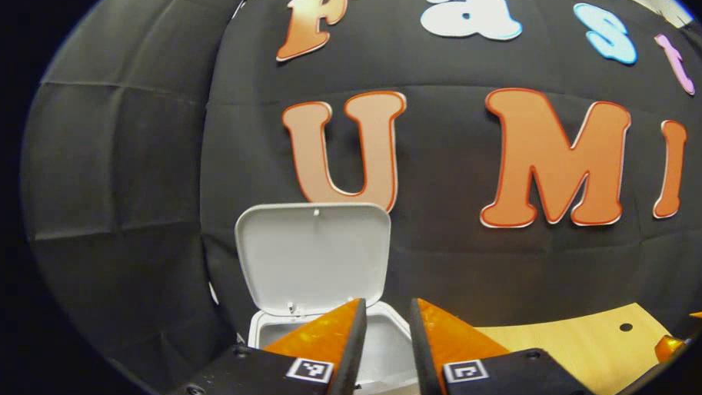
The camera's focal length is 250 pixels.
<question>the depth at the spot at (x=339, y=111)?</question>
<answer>Around 56.3 cm.</answer>
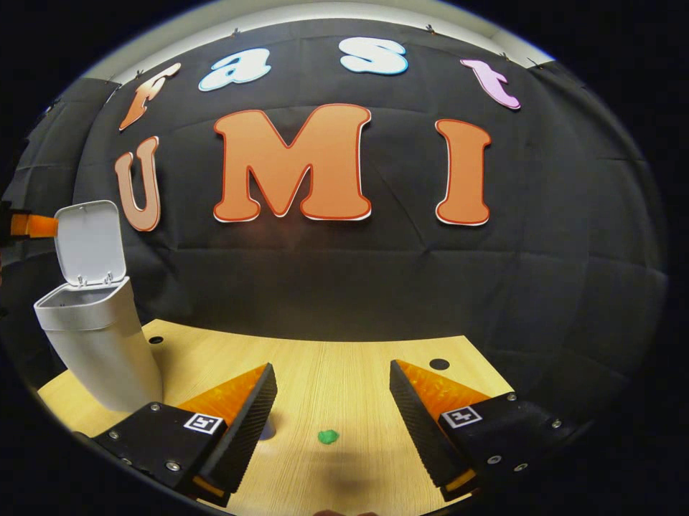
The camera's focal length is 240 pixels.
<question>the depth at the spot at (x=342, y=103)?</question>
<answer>Around 39.0 cm.</answer>
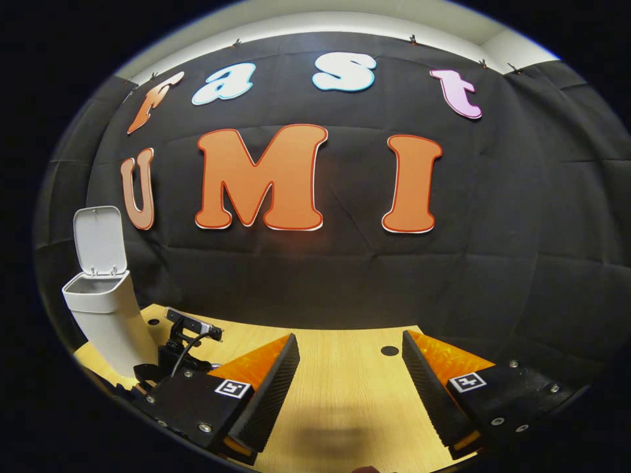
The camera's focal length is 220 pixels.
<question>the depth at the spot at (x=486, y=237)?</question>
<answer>Around 47.8 cm.</answer>
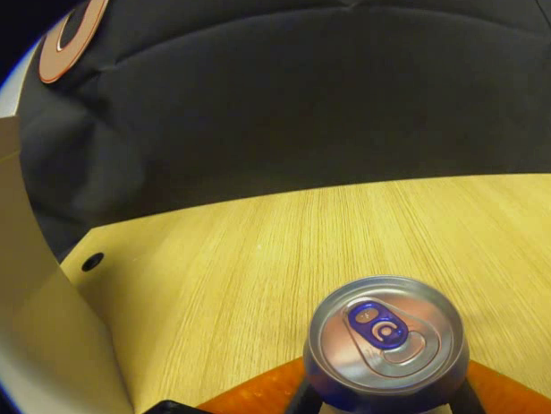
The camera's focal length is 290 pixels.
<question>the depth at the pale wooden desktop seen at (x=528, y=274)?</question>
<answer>Around 20.4 cm.</answer>
